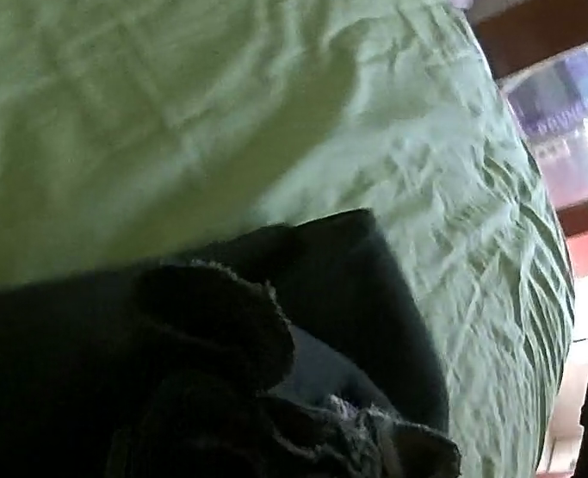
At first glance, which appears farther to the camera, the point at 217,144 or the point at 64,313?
the point at 217,144

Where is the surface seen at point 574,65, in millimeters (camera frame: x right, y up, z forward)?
(1429, 877, 2289)

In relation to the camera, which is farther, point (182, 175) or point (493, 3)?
point (493, 3)

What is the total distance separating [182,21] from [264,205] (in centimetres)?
9.2

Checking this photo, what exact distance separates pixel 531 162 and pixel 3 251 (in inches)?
28.13

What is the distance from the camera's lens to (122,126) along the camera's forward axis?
0.185 meters

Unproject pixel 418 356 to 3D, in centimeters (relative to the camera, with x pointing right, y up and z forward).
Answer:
(5.4, -4.8, 21.8)

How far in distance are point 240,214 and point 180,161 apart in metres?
0.033

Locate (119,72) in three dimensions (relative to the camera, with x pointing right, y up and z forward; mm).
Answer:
(-64, 65, 191)

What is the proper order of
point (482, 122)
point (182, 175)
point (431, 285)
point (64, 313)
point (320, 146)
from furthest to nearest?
point (482, 122)
point (431, 285)
point (320, 146)
point (182, 175)
point (64, 313)

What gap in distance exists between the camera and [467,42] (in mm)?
646

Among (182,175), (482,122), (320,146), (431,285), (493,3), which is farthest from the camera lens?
(493,3)

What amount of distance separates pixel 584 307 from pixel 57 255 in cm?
384.1

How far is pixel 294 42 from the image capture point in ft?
0.960

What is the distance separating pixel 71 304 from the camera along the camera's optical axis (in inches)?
5.78

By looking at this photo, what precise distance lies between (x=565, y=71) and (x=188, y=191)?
269.5 cm

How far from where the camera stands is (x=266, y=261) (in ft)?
0.663

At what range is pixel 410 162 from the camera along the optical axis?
0.358m

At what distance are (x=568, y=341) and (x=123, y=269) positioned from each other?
2.041ft

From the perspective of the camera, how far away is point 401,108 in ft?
1.228

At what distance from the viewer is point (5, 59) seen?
0.154 meters

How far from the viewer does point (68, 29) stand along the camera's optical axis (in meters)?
0.178

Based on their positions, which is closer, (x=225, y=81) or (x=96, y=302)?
(x=96, y=302)
